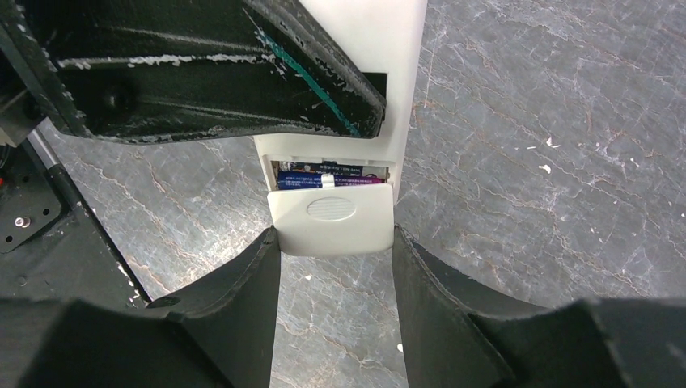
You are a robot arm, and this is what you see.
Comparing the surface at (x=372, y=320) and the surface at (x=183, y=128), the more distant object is the surface at (x=372, y=320).
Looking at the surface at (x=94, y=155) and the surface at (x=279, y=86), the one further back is the surface at (x=94, y=155).
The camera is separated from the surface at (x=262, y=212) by 31.9 cm.
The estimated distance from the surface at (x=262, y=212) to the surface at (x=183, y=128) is 22.7 cm.
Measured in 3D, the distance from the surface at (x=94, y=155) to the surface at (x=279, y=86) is 33.2 cm.
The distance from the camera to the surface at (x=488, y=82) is 32.8 cm.
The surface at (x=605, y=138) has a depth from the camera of 31.3 cm.
